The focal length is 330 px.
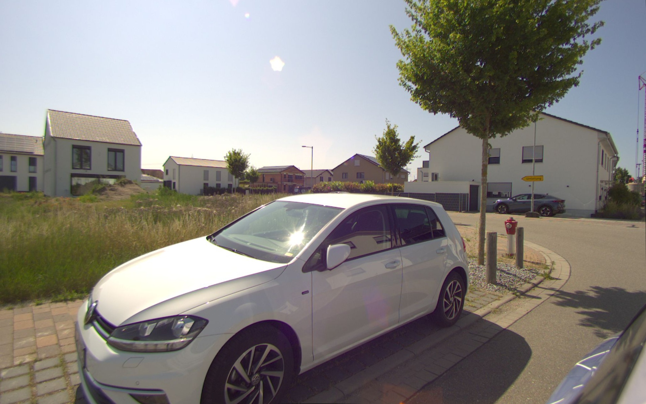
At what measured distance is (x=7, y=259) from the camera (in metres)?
4.35

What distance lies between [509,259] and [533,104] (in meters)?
3.45

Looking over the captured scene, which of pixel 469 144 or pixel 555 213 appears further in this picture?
pixel 469 144

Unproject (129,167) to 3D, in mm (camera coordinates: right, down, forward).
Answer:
(-21261, -3344, 37601)

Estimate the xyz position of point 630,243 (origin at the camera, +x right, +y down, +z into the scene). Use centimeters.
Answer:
(1044, 145, 1119)

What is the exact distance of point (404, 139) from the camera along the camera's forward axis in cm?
2031

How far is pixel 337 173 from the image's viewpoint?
76677mm

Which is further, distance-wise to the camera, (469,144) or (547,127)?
(469,144)

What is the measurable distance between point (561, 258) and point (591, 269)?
1.45 meters

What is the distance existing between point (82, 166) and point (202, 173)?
108 feet

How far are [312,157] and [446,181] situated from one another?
51.1 ft

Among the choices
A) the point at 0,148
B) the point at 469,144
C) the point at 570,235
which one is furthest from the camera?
the point at 0,148

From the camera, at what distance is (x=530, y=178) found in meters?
22.3

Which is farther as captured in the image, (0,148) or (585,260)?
(0,148)

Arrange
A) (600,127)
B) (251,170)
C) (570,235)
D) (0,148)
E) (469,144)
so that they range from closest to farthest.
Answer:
(570,235), (600,127), (469,144), (0,148), (251,170)

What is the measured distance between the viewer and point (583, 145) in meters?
24.6

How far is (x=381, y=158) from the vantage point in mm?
21010

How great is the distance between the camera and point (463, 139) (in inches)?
1209

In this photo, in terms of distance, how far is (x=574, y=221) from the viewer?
1895 centimetres

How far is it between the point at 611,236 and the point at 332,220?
15.1 metres

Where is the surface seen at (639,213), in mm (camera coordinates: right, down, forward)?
(21848, 1035, 22750)

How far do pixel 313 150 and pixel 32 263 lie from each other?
34.5m

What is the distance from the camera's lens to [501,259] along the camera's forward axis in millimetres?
7855
